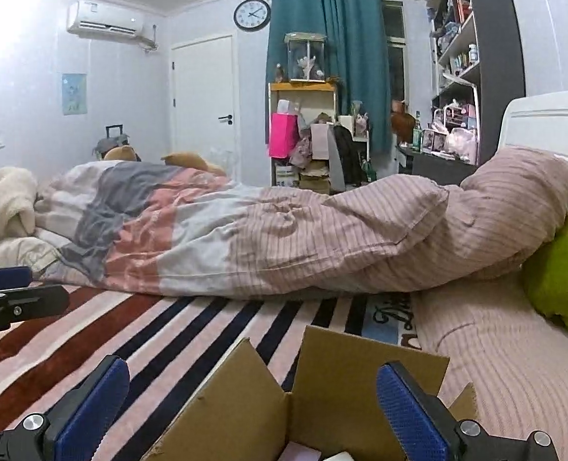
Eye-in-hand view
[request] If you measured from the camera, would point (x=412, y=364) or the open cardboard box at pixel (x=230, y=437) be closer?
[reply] the open cardboard box at pixel (x=230, y=437)
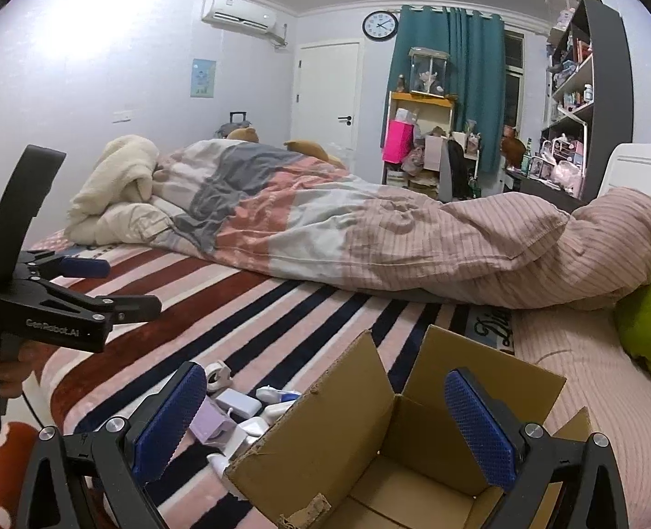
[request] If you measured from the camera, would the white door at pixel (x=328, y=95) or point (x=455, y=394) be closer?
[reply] point (x=455, y=394)
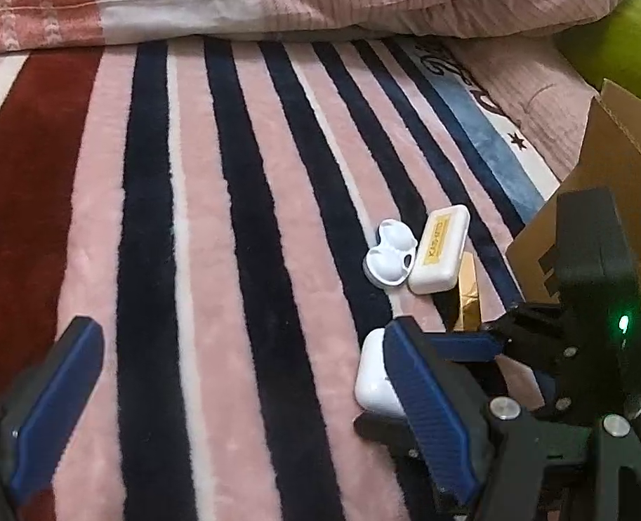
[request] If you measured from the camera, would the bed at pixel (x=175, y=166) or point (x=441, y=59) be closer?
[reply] the bed at pixel (x=175, y=166)
